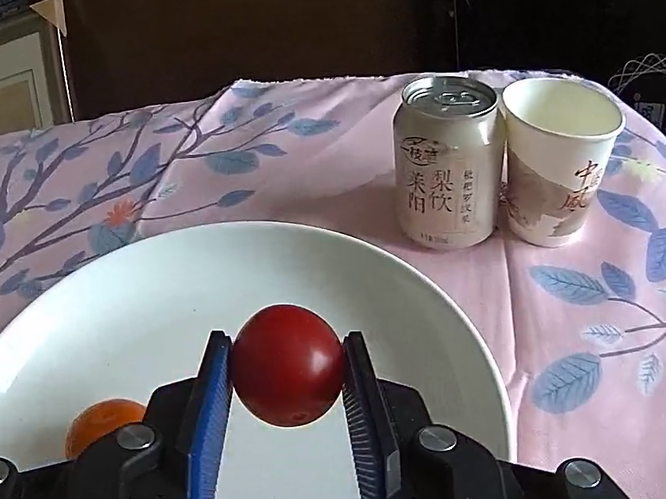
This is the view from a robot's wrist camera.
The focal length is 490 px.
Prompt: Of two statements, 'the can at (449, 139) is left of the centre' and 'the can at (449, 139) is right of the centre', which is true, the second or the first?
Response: The second.

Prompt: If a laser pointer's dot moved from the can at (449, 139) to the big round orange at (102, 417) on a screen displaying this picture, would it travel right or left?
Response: Left.

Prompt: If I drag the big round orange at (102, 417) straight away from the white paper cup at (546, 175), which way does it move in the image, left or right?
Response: Left.

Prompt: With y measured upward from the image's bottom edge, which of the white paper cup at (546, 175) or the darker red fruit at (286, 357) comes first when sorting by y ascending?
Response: The darker red fruit.

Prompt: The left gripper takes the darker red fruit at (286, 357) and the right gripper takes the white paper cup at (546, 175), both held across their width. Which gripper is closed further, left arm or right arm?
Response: Left arm.

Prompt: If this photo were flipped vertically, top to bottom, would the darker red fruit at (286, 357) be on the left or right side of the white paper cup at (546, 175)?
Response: Left.

